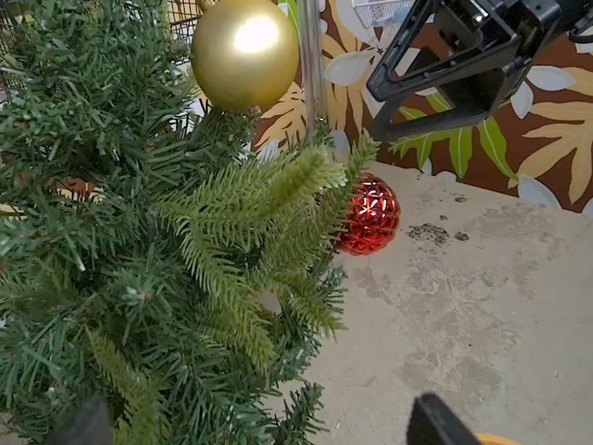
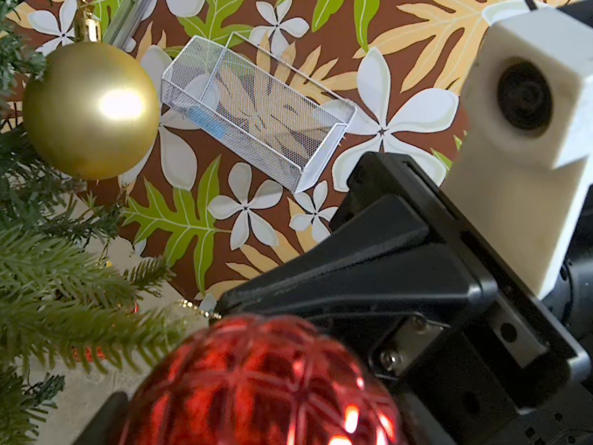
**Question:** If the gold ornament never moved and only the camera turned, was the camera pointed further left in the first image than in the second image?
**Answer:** yes

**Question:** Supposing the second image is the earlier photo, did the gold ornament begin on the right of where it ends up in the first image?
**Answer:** no

